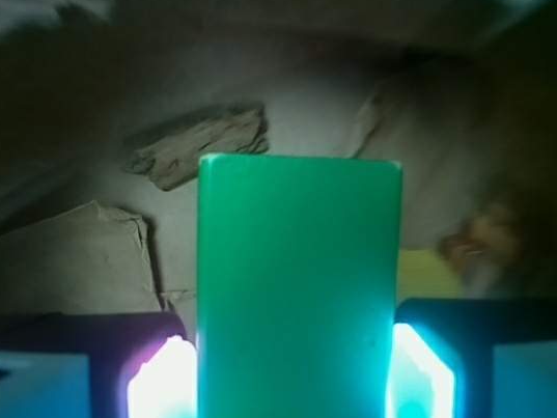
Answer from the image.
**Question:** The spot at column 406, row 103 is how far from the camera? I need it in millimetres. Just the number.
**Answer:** 150

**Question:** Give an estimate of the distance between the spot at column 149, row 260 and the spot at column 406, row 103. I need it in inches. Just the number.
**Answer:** 5.4

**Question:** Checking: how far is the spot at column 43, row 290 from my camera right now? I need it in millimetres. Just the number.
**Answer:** 159

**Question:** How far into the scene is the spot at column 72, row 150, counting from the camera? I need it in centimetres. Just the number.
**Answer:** 15.0

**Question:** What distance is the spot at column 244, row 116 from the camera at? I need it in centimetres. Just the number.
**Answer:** 15.1

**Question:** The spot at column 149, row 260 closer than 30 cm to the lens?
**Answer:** yep

